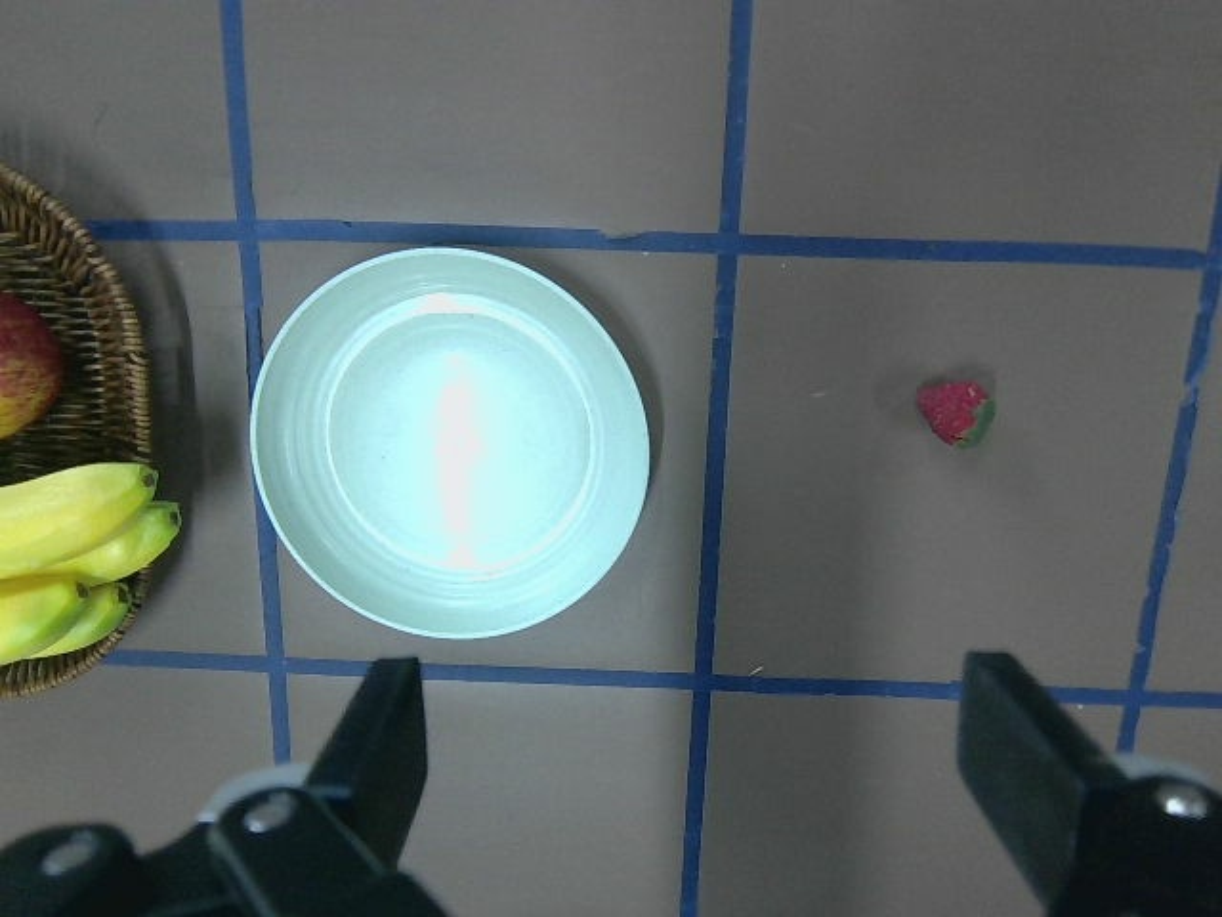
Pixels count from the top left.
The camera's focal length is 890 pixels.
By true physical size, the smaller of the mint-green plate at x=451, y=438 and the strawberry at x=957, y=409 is the strawberry.
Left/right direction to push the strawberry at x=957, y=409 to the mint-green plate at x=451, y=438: left.
